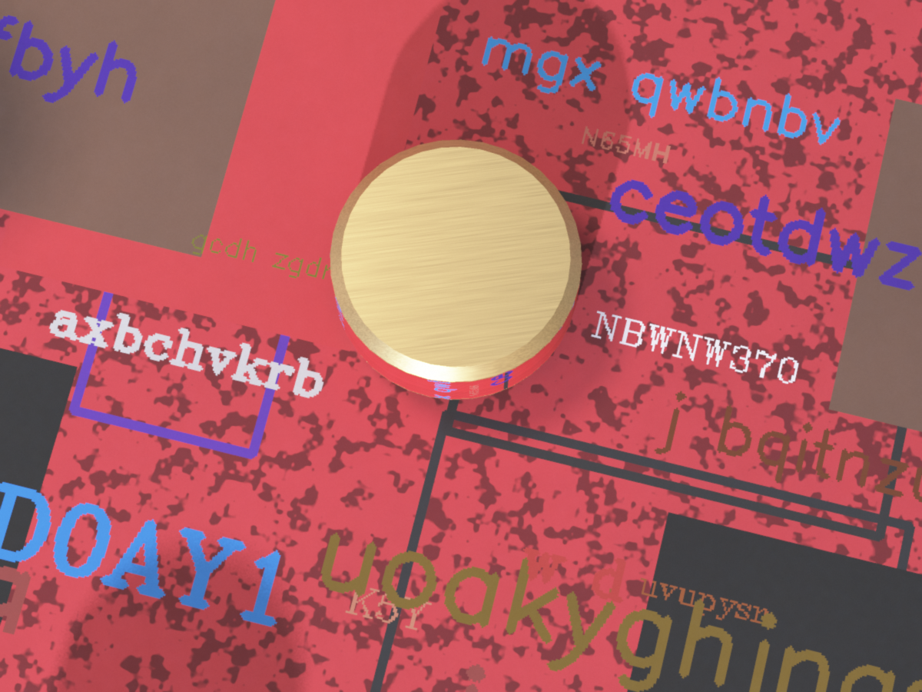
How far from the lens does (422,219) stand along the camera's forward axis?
76.6 centimetres

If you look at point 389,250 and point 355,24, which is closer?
point 389,250

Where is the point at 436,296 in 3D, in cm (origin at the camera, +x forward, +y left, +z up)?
(75.9, 0.8, 1.7)

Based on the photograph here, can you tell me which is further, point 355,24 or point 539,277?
point 355,24

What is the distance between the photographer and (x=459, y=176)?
2.525 ft

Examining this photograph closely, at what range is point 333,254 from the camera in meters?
0.766

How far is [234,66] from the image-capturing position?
2.679 ft

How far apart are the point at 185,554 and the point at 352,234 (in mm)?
123

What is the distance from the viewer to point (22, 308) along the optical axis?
2.606ft

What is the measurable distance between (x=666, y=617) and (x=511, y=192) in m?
0.153

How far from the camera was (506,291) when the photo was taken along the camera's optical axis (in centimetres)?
76.0

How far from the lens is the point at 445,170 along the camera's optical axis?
2.526 ft

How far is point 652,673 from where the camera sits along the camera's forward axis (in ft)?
2.506

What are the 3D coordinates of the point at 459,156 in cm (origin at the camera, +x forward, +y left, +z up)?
(77.1, 0.1, 6.4)

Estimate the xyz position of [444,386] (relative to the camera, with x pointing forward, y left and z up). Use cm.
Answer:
(76.4, 0.6, -1.4)

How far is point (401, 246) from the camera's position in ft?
2.505

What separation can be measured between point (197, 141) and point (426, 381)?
12.8 cm

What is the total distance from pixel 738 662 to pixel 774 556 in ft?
0.126

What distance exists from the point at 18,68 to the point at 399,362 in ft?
0.603

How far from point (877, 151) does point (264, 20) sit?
0.225 meters
